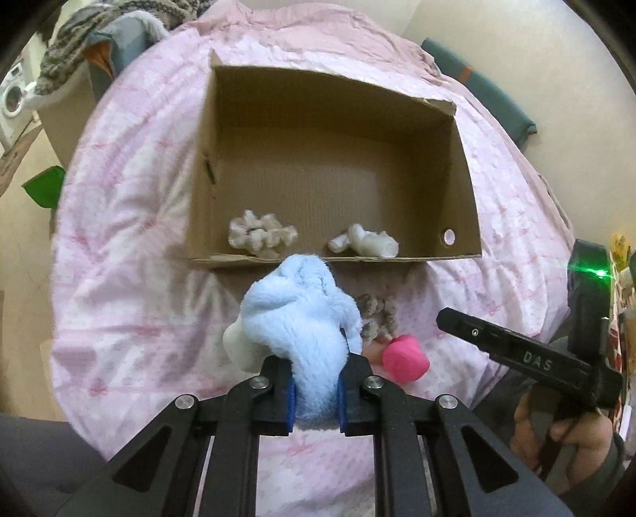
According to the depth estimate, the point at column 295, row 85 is 19.5 centimeters from the camera.
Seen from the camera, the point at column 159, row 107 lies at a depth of 28.0 centimeters.
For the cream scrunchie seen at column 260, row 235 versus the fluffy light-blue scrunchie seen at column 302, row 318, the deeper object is the cream scrunchie.
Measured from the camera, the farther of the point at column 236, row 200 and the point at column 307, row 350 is the point at column 236, row 200.
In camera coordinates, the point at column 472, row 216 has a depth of 23.3 centimeters.
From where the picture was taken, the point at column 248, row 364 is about 11.4 centimeters away.
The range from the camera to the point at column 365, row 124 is 27.1 centimeters.
